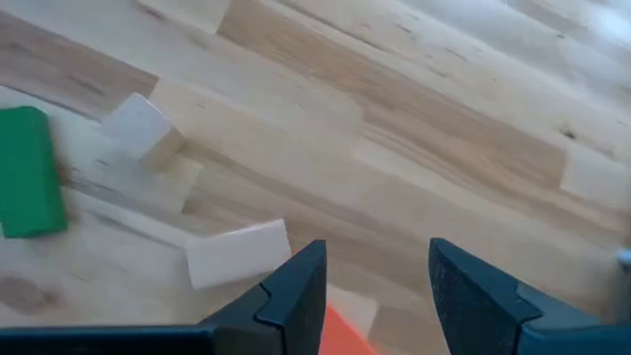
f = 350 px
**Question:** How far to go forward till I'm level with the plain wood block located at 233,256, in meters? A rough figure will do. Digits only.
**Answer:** 0.09

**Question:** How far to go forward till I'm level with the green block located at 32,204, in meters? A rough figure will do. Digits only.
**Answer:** 0.08

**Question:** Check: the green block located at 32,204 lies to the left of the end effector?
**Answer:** Yes

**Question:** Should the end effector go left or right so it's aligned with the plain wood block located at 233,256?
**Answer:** left

